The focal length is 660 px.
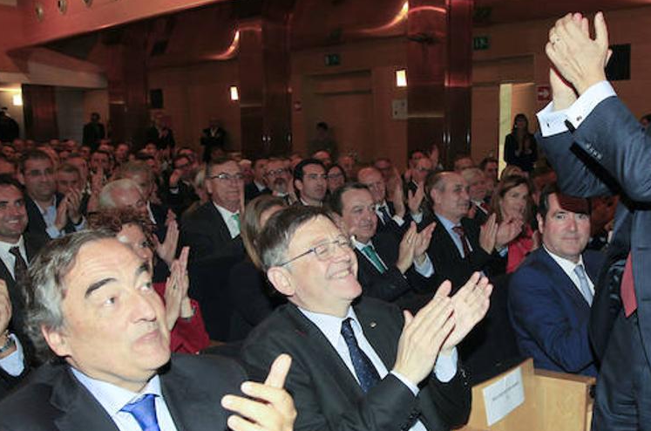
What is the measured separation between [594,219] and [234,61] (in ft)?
42.1

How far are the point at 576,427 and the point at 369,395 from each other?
3.62 ft

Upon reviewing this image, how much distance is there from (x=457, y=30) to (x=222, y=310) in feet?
17.4

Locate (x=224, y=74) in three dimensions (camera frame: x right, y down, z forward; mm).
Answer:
(-2367, -3342, 16631)

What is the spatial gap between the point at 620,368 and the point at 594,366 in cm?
90

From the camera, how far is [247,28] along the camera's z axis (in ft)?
33.9

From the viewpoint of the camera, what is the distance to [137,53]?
13.5 m

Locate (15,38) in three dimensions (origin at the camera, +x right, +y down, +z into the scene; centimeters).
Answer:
(-722, -408, 1693)

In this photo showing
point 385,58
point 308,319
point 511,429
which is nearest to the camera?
point 308,319

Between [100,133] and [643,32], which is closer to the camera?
[643,32]

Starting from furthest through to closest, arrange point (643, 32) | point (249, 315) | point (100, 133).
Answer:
1. point (100, 133)
2. point (643, 32)
3. point (249, 315)

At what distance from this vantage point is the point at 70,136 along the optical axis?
20.1 m

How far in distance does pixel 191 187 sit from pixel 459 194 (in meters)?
4.46

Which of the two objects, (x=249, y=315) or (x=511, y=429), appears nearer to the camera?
(x=511, y=429)

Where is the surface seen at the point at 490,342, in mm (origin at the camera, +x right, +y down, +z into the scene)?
(677, 520, 2607)

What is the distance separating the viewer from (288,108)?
10.5 m

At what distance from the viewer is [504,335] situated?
8.78 ft

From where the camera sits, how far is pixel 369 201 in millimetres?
3754

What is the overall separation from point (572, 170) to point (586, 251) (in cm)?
150

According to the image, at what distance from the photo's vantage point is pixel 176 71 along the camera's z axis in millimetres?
17755

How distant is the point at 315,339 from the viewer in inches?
69.2

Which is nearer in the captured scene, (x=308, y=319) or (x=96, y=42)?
(x=308, y=319)

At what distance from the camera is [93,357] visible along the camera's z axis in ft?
4.63
